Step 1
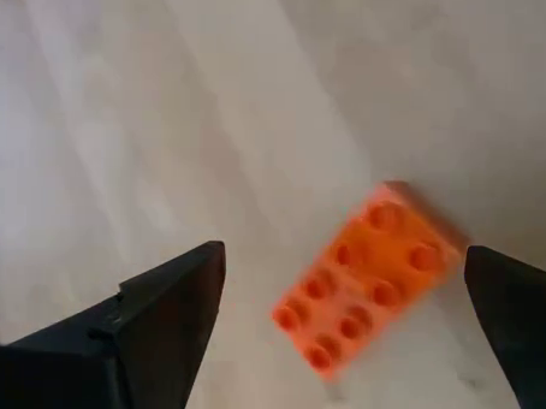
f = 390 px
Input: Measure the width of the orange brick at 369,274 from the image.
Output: 3.2 cm
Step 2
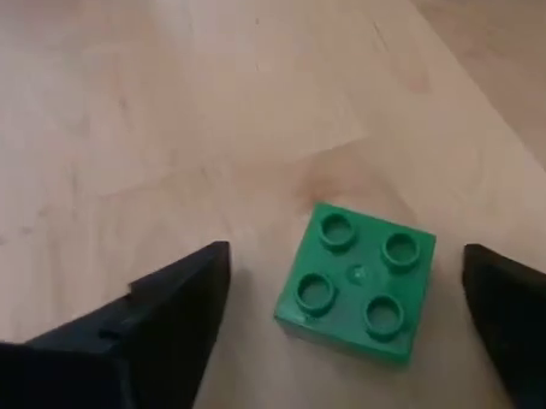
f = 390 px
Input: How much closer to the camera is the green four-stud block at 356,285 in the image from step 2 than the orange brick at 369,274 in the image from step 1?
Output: 3.9 cm
